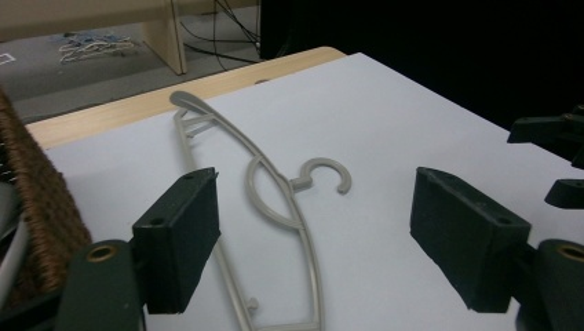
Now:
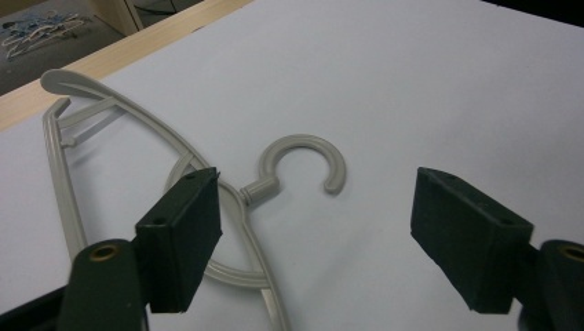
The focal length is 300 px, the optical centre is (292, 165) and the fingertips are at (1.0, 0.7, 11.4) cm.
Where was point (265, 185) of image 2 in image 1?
[304, 180]
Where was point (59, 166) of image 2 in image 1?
[183, 146]
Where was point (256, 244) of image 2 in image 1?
[298, 211]
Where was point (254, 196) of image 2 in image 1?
[297, 185]
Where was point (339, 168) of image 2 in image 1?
[347, 179]
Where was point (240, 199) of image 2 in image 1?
[290, 184]
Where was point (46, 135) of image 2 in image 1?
[177, 128]
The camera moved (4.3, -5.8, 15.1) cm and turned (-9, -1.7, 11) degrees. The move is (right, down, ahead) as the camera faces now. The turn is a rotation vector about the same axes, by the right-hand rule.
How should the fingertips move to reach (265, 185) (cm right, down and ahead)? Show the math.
In image 1: (304, 180)
Lens distortion: small
Without the rotation = (304, 180) rotated by (9, 1.7, -11) degrees = (311, 130)
Parallax in y = 130 − 185 = -55 px
Pixels from centre = 130 − 165 = -35 px
Depth = (focal length × move down − pixels from centre × move ahead) / parallax = (300 × (-5.8) − (-35) × 15.1) / (-55) = (-1740 − (-528.5)) / (-55) = -1211.5 / (-55) = 22.0 cm
Right of the camera = (x − centre x) × depth / focal length = (265 − 292) × 22.0 / 300 = -2.0 cm
Down from the camera = (y − centre y) × depth / focal length = (185 − 165) × 22.0 / 300 = 1.5 cm
Offset = (right, down, depth) − fingertips = (-2.0, 1.5, 22.0) − (1.0, 0.7, 11.4) = (-3.0, 0.8, 10.6) cm
Would the fingertips close on that exact spot? no
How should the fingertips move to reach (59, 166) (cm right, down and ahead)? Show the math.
In image 1: (183, 146)
Lens distortion: small
Without the rotation = (183, 146) rotated by (9, 1.7, -11) degrees = (185, 119)
Parallax in x = 185 − 59 = 126 px
Pixels from centre = 185 − 292 = -107 px
Depth = (focal length × move right − pixels from centre × move ahead) / parallax = (300 × 4.3 − (-107) × 15.1) / 126 = (1290 − (-1615.7)) / 126 = 2905.7 / 126 = 23.1 cm
Right of the camera ≈ -18.1 cm
Down from the camera ≈ 0.0 cm
Offset = (right, down, depth) − fingertips = (-18.1, 0.0, 23.1) − (1.0, 0.7, 11.4) = (-19.1, -0.7, 11.7) cm
Would the fingertips close on that exact spot? no
